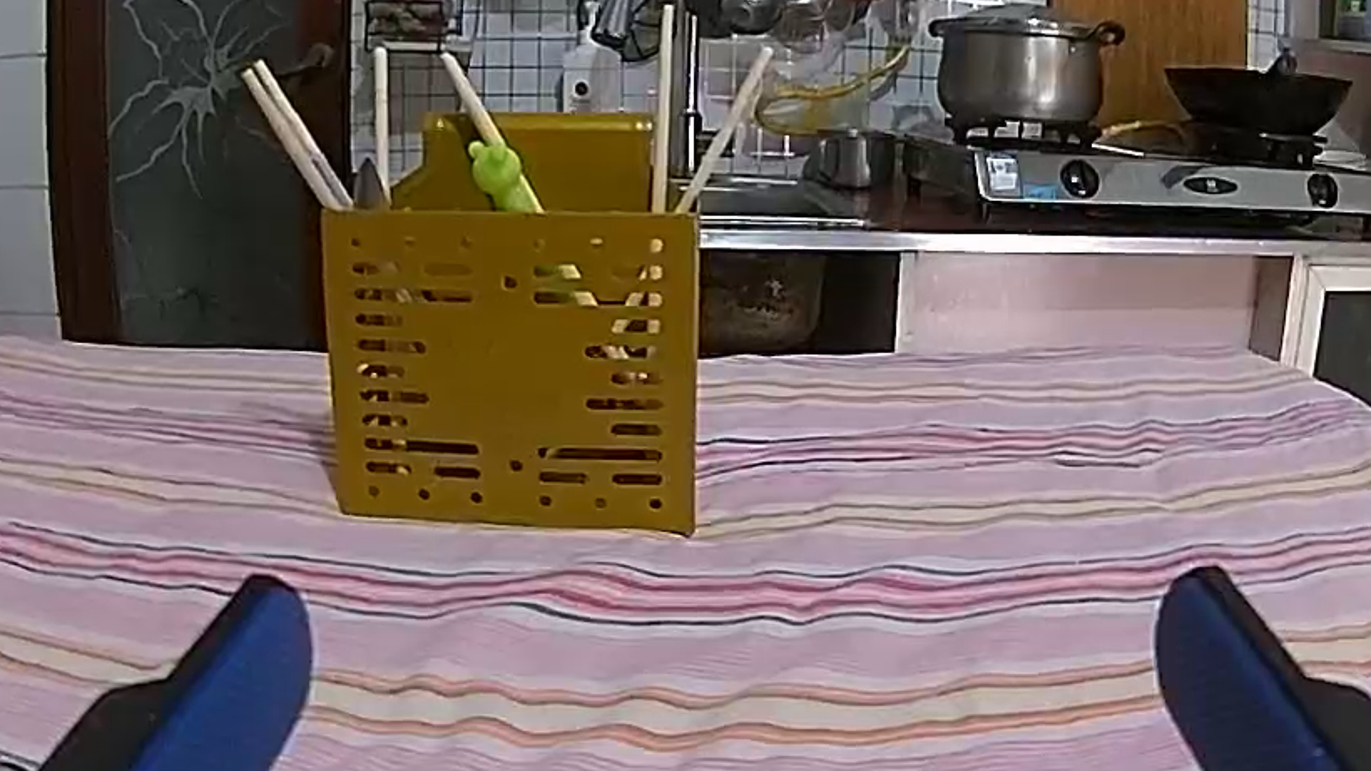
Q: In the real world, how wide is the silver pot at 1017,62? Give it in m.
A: 0.16
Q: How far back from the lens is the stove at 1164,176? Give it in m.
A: 1.32
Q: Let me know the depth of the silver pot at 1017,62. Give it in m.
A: 1.37
